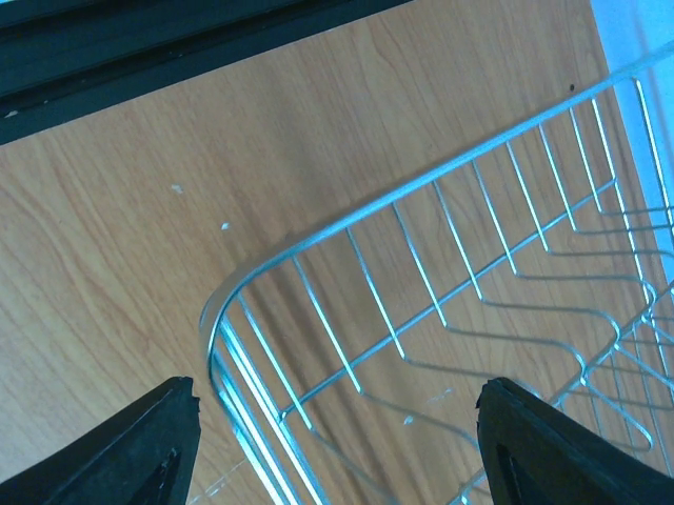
[request] Pixel (488, 405) is how far from the camera (cm)?
[reply] That's 8.9cm.
[request] Need the farther of pixel (201, 38) and pixel (600, 407) from the camera.
[reply] Pixel (600, 407) is further.
[request] How far does the camera sit from pixel (197, 330) (cm)?
[reply] Pixel (197, 330) sits about 19.6cm away.
[request] Using depth, how far is pixel (112, 273) from pixel (600, 407) (cm)?
[reply] It comes to 36.9cm.
[request] Guess how far pixel (205, 283) is from the lens. Report lengths in cm.
[reply] Roughly 19.7cm.
